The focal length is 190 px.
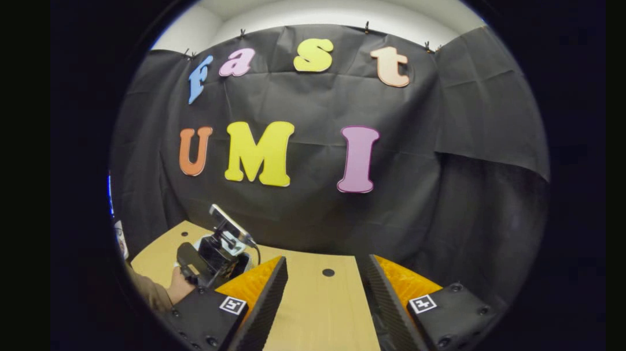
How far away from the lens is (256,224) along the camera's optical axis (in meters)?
0.888

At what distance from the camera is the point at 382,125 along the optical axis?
77.0cm

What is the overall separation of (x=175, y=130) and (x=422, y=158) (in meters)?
1.424

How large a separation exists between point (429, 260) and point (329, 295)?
2.095ft

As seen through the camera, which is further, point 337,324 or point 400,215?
point 400,215

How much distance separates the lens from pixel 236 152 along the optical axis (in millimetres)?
851

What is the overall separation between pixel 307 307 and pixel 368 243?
47.9 centimetres

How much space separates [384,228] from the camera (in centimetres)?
85.0

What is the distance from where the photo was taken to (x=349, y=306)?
1.767 feet

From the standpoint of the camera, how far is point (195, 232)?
926mm

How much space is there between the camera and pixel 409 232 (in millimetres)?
850

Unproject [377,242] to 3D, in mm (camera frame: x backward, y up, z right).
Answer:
(-860, -375, 327)

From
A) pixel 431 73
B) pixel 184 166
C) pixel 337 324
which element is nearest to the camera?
pixel 337 324

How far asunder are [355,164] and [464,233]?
650 millimetres

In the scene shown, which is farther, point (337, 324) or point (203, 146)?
point (203, 146)

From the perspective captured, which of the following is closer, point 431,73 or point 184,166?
point 431,73

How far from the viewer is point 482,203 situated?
0.565m

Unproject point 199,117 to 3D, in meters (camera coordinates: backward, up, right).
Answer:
(-0.895, 0.399, -0.647)

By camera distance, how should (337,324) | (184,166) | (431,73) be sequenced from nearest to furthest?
1. (337,324)
2. (431,73)
3. (184,166)

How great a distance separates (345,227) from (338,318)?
47.9 centimetres

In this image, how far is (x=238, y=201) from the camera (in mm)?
891

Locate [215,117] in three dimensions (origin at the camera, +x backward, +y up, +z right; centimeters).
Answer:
(-87.5, 36.8, -51.4)

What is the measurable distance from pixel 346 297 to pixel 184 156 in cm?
118.7
